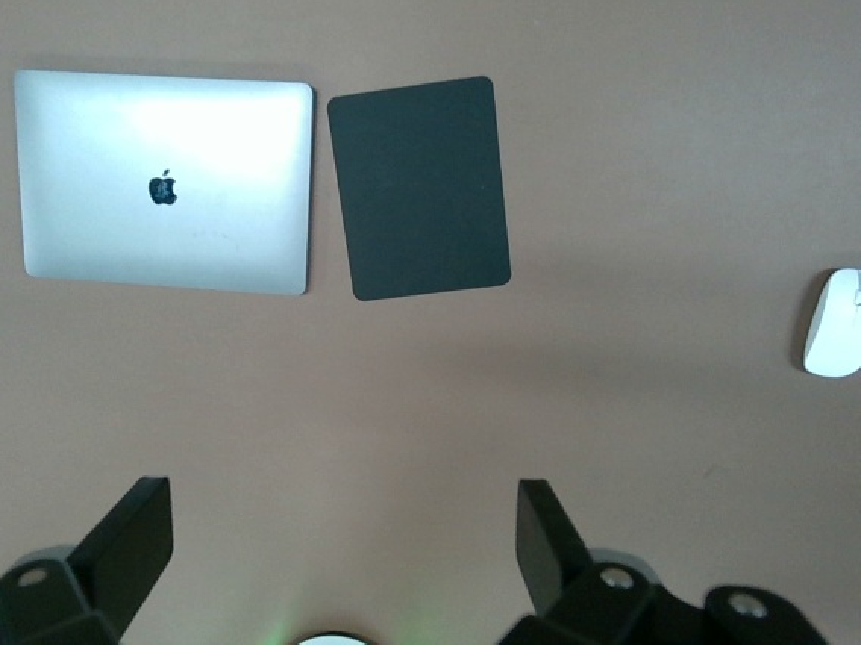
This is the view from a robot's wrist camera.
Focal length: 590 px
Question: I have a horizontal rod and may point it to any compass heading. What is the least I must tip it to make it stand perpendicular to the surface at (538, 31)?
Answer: Around 90 degrees.

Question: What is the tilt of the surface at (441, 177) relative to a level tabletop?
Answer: Around 0 degrees.

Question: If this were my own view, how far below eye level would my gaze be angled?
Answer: Around 76 degrees.

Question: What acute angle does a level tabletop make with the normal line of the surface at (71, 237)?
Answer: Around 87 degrees.

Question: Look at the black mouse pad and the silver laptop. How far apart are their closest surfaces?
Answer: Around 1.5 centimetres.

